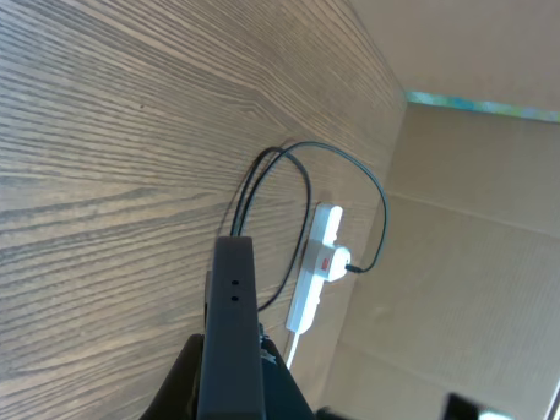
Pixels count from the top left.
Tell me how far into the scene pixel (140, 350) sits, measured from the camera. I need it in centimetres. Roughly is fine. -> 33 centimetres
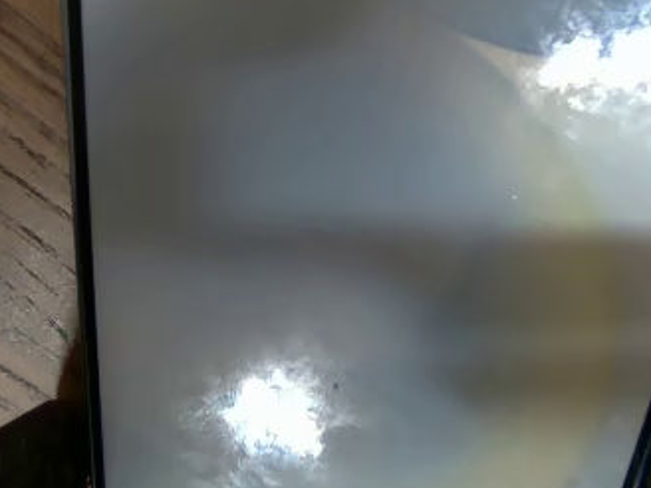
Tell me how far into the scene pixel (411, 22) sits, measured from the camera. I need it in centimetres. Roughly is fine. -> 7 centimetres
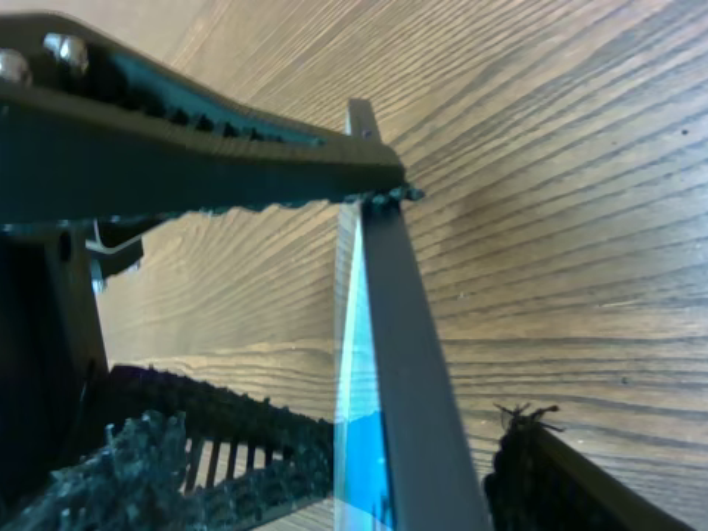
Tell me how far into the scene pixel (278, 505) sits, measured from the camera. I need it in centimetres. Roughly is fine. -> 11 centimetres
